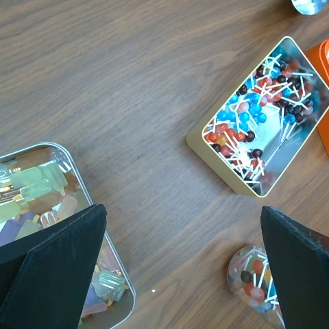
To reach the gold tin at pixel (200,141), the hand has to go right.
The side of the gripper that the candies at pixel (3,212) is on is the left.
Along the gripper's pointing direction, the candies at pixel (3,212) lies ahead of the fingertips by 5.9 cm.
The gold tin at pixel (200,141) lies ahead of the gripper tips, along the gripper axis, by 14.4 cm.
